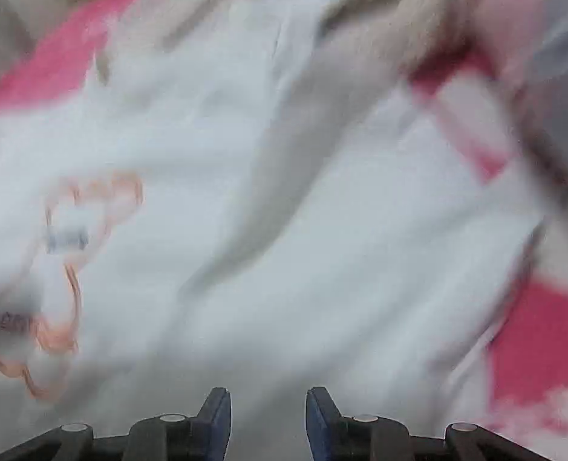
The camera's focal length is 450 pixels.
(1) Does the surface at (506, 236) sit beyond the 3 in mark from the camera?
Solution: yes
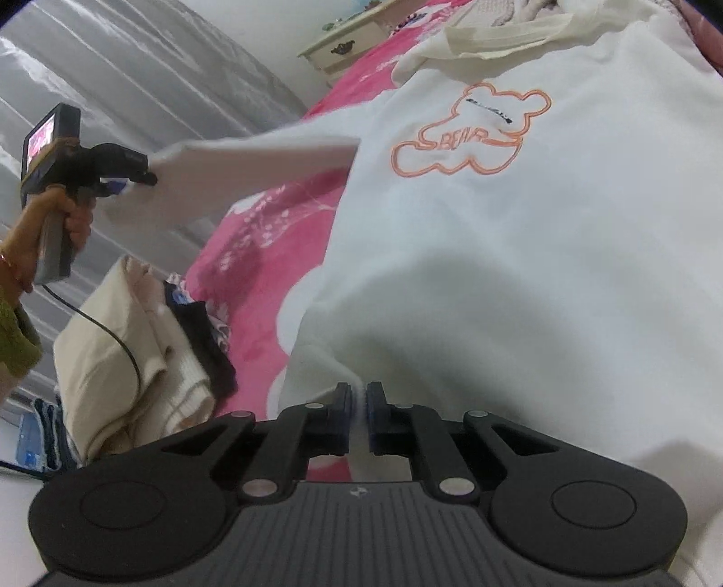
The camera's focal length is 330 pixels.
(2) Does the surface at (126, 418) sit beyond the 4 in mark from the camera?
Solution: yes
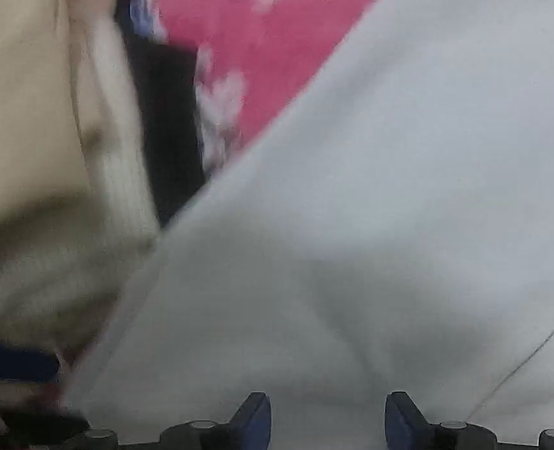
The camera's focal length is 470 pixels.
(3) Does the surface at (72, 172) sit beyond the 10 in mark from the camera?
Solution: no
